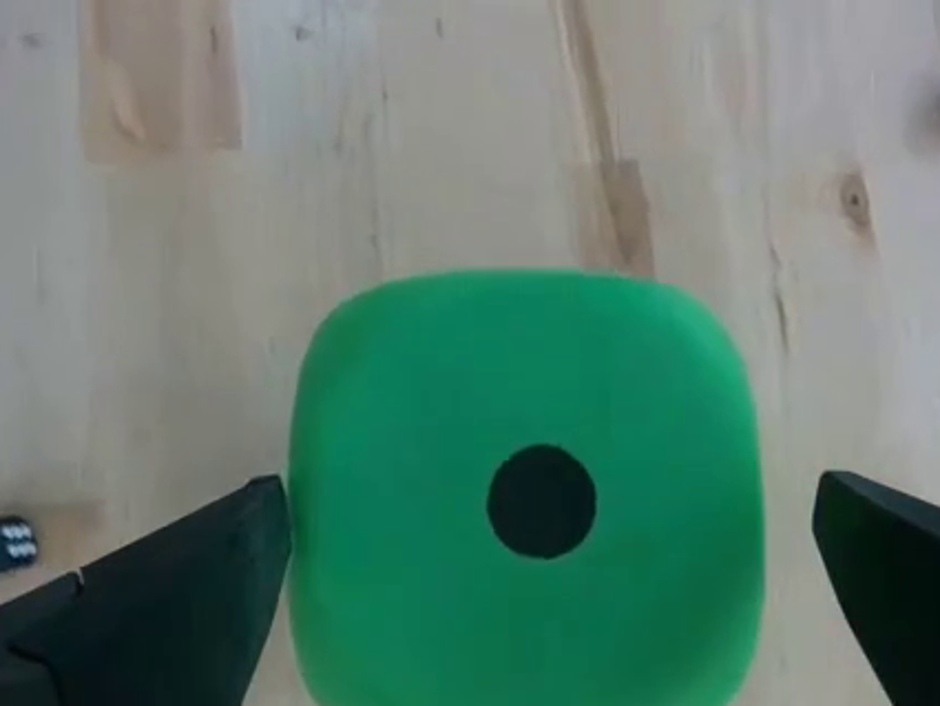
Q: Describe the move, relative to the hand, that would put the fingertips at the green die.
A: 0.8 cm left, 0.1 cm up, 0.3 cm forward
